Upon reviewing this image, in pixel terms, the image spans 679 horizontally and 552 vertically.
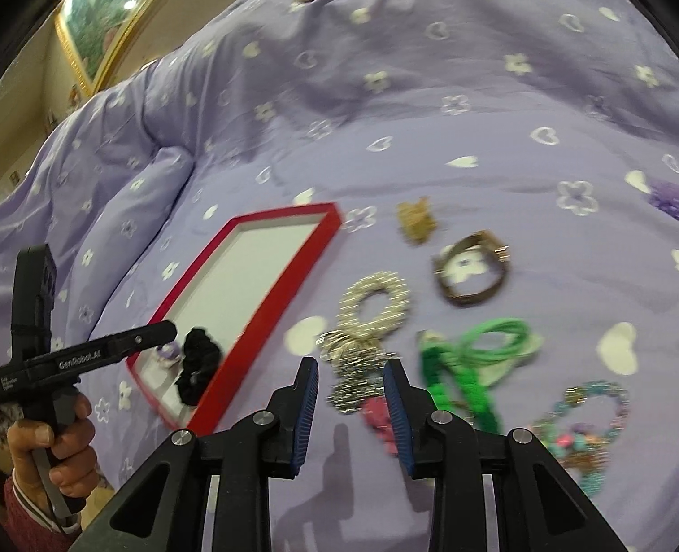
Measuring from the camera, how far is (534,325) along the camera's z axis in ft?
0.485

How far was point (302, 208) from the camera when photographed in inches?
13.66

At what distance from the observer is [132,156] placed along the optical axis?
2.280ft

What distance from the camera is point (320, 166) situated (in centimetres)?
43.0

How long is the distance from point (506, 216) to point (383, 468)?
227mm

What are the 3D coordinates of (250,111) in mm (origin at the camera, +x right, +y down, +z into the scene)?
(-192, -356, 497)

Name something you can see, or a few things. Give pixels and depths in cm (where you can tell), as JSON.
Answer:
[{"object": "silver pearl bracelet", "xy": [363, 327]}, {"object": "bed", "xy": [430, 143], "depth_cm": 33.4}, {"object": "green cord", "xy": [471, 368]}]

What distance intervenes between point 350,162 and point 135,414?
1.499 feet

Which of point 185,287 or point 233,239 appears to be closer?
point 185,287

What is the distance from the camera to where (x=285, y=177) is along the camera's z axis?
0.463m

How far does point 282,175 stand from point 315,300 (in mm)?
310

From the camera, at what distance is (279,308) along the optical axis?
24.9cm

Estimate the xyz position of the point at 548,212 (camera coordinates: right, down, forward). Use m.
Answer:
(0.191, -0.062, 0.196)

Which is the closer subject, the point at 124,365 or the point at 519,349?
the point at 519,349

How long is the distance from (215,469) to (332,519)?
9.6 centimetres

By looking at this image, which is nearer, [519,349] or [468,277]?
[519,349]

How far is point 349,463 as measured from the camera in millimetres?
136

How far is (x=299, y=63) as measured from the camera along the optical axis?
0.405m
